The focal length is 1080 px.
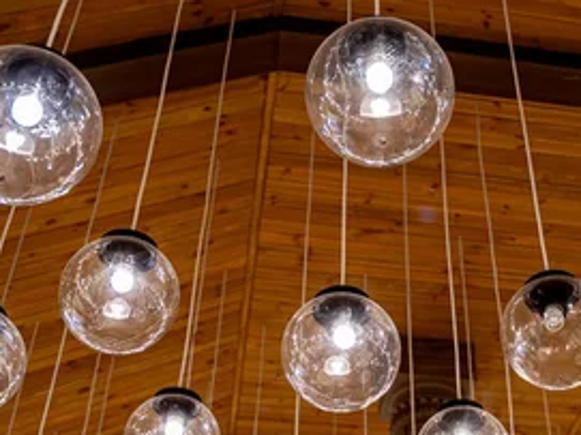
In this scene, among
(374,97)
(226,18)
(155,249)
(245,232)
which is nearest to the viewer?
(374,97)

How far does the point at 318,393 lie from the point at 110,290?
2.19 feet

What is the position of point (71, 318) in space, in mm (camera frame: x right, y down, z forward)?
(-624, 291, 3150)

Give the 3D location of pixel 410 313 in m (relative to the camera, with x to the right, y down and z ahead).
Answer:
(0.80, 0.64, 7.15)

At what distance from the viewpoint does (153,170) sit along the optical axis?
6.02 m

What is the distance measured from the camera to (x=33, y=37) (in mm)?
5042

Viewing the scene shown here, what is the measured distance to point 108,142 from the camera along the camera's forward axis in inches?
226

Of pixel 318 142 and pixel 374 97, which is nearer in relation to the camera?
pixel 374 97

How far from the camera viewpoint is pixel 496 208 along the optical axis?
6294 millimetres

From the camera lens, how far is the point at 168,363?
7.33 metres

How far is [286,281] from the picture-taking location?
705 centimetres

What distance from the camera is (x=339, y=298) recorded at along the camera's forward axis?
3198mm

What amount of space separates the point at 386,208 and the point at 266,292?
46.1 inches

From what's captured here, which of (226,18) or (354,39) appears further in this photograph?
(226,18)

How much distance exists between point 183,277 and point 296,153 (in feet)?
3.88

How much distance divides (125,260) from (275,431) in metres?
5.40

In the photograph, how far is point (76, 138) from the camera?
8.59ft

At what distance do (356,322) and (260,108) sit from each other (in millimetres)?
2959

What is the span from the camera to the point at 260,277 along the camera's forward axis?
7.02 m

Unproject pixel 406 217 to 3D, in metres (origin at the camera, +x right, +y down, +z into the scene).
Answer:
(0.69, 0.00, 6.40)

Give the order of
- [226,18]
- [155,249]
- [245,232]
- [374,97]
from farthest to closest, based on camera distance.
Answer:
[245,232] > [226,18] > [155,249] > [374,97]

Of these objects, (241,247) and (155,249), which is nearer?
(155,249)

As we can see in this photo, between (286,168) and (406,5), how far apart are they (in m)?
1.42
